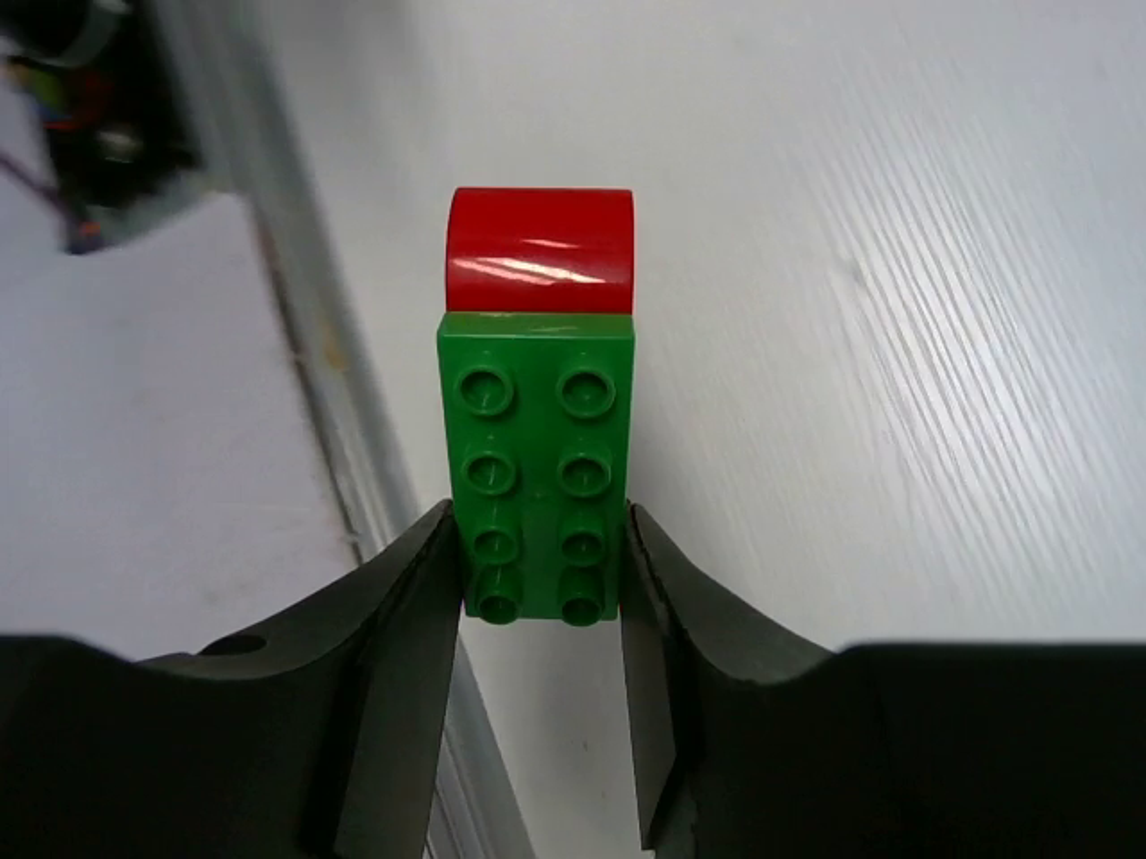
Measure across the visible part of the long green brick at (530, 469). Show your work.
Real span ≈ 3.1 cm
Edge pixels: (450, 469), (625, 469)
Span in pixels = 625 − 450 = 175 px
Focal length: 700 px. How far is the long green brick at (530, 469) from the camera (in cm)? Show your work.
Depth = focal length × real span ÷ span in pixels = 700 × 3.1 ÷ 175 = 12.4 cm
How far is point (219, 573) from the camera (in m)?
0.357
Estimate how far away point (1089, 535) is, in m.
0.241
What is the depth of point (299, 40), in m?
0.347
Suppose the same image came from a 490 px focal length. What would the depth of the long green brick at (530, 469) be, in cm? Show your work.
Depth = focal length × real span ÷ span in pixels = 490 × 3.1 ÷ 175 = 8.7 cm
